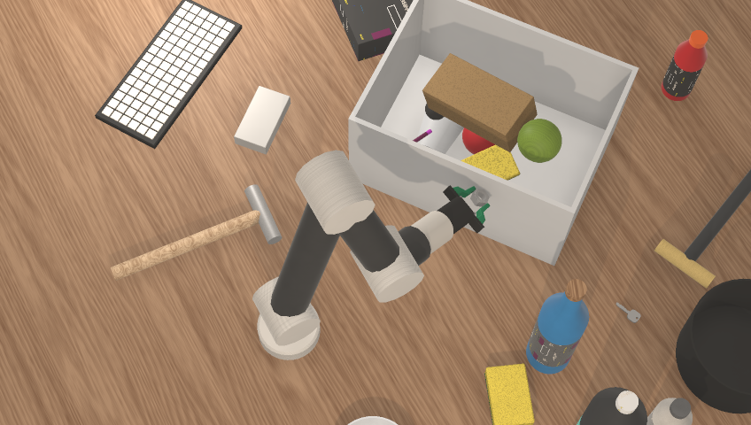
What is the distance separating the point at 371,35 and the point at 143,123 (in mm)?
448

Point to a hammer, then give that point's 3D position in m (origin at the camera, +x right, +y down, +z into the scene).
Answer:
(207,235), at (-0.293, 0.041, 2.185)

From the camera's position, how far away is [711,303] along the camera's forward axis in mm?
2140

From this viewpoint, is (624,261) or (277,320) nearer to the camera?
(277,320)

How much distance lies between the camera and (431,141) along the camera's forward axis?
2219 mm

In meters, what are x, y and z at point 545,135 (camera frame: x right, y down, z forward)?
(0.282, -0.127, 2.069)

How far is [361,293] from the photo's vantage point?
2170mm

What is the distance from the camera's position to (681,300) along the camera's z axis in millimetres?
2173

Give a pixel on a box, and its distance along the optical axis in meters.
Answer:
[262,119], 2.279 meters

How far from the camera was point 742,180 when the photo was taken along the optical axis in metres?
2.252

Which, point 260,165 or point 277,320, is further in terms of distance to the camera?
point 260,165

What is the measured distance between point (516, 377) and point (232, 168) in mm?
636

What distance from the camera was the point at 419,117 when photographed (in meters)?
2.314

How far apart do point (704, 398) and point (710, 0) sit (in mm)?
811

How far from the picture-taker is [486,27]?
7.196 feet

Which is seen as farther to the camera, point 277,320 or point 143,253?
point 143,253

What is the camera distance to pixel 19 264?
2.184 metres

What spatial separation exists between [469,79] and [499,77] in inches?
7.97

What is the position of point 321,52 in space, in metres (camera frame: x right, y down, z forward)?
(-0.103, -0.303, 2.373)
